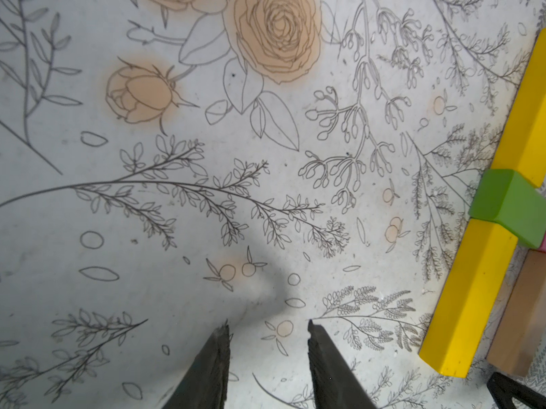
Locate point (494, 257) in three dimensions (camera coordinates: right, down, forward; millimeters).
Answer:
(132, 30, 144)

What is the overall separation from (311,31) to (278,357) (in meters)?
0.134

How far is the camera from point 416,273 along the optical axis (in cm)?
14.0

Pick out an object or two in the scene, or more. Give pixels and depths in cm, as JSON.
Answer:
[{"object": "green block", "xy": [511, 207], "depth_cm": 14.2}]

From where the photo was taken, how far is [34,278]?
6.8cm

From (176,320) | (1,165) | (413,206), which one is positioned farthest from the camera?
(413,206)

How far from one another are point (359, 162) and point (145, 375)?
0.404 feet

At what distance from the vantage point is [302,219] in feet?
0.340

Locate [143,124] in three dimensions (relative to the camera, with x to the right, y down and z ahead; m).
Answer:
(-0.043, -0.025, 0.074)

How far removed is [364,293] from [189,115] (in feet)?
0.383

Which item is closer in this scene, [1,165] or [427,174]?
[1,165]

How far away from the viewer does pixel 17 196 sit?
0.210 ft

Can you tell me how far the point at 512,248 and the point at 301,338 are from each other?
14.3cm

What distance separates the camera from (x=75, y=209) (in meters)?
0.070

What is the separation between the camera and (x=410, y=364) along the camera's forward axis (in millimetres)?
151

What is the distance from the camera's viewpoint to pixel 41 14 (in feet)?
0.201

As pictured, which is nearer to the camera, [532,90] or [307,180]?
[307,180]

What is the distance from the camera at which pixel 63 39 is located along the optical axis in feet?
0.209
